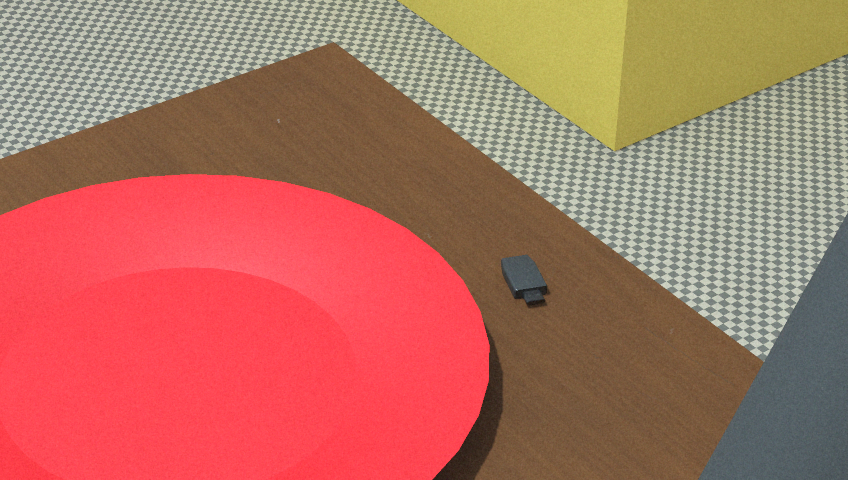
the surface at x=631, y=253 or the surface at x=256, y=393 nearer to camera surface at x=256, y=393
the plug near x=524, y=279 or the surface at x=53, y=132 nearer to camera plug near x=524, y=279
the surface at x=786, y=424 or the surface at x=823, y=130 nearer to camera surface at x=786, y=424
the surface at x=170, y=330 or the surface at x=609, y=73 nearer to camera surface at x=170, y=330
What is the distance between the plug near x=524, y=279 and the surface at x=609, y=73, measured point to point? Measure in meters. 1.71
